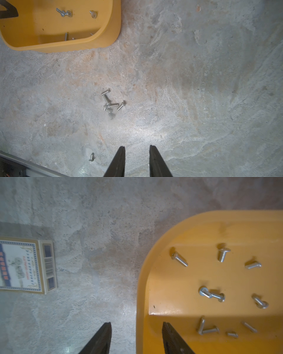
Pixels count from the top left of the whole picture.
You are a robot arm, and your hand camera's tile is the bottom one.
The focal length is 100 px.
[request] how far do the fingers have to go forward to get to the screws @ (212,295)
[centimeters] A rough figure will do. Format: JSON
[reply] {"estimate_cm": 4}
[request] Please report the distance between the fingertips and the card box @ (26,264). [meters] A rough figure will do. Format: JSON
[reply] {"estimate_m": 0.14}
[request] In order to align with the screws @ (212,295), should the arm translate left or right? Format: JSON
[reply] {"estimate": "right"}
